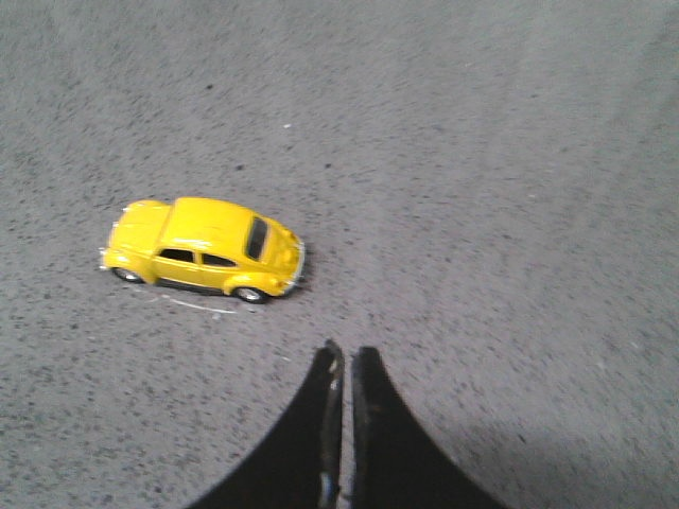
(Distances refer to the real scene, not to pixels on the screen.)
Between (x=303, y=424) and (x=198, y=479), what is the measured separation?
7.15 inches

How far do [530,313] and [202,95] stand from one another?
28.0 cm

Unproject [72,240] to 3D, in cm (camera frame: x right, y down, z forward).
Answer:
(-16.1, -0.2, 31.1)

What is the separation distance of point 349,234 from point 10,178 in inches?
8.75

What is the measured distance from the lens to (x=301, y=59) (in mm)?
429

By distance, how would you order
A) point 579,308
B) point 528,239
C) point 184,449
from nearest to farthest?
point 184,449
point 579,308
point 528,239

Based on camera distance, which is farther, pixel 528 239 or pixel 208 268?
pixel 528 239

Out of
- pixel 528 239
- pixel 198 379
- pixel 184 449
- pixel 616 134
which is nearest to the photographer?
pixel 184 449

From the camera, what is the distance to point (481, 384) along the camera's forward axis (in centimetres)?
26.5

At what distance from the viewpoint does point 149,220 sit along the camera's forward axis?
0.934ft

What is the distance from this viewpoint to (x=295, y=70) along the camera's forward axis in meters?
0.419

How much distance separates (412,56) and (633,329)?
0.271m

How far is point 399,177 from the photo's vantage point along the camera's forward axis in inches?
13.80

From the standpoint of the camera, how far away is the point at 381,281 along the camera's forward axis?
30.1 centimetres

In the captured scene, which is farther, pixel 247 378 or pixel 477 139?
pixel 477 139

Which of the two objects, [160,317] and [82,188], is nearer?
[160,317]

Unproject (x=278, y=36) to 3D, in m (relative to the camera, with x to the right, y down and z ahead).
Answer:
(-0.056, -0.177, 0.448)

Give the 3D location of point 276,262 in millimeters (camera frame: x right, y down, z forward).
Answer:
(-36, 10, 280)

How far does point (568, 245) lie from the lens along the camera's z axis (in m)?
0.321

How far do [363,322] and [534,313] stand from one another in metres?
0.096

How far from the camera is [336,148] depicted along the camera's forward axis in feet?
1.200

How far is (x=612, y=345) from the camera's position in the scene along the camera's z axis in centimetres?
28.1

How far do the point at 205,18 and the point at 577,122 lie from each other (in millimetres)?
323
